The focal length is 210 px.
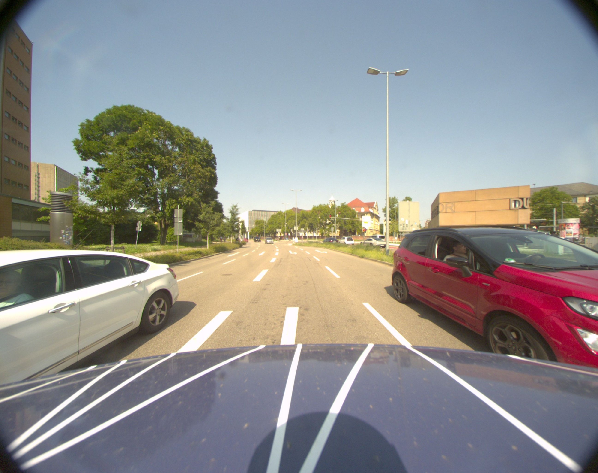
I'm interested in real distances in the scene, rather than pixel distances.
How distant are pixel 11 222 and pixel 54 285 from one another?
26.8m

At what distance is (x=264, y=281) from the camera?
26.2 feet

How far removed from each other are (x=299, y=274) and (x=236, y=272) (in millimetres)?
3270

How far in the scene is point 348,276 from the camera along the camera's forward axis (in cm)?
855

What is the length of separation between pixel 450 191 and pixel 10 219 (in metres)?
46.7

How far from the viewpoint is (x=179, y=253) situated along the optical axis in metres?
16.4

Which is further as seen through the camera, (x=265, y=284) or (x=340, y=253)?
(x=340, y=253)

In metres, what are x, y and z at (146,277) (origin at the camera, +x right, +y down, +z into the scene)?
(-2.61, 0.65, 3.57)

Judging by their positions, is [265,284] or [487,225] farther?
[487,225]

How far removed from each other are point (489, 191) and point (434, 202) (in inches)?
421

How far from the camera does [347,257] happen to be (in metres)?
16.2

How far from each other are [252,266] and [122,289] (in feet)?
31.0

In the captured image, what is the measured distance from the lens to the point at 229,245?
2851 cm

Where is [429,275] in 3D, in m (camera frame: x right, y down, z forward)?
(2.16, 0.61, 3.50)

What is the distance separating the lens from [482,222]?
2740 centimetres

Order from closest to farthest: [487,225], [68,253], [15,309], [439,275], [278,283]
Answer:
[15,309] < [439,275] < [278,283] < [68,253] < [487,225]

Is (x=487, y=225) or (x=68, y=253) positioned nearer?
(x=68, y=253)

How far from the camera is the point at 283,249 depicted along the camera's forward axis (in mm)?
27265

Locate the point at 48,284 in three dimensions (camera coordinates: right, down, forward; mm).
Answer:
(-2655, 485, 2213)

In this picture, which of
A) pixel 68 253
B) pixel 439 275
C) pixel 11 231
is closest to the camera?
pixel 439 275

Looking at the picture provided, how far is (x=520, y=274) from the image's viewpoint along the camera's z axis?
10.9ft

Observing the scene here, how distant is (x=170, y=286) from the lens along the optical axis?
156 inches

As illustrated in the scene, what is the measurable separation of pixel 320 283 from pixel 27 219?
2926 centimetres
